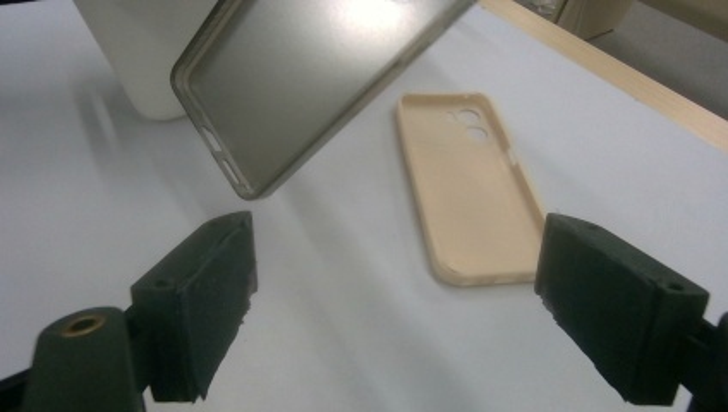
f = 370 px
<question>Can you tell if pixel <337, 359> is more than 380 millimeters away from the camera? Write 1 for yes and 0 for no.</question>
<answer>0</answer>
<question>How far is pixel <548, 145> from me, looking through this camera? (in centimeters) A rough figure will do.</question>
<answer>Looks like 29 centimeters.</answer>
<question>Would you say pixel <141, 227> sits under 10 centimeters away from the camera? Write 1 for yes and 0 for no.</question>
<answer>0</answer>
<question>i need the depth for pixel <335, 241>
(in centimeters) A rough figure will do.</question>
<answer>I'd estimate 23 centimeters.</answer>
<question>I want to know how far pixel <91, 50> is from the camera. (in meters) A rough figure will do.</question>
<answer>Its depth is about 0.32 meters.</answer>
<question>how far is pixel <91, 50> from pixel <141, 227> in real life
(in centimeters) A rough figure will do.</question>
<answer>Roughly 20 centimeters in a straight line.</answer>
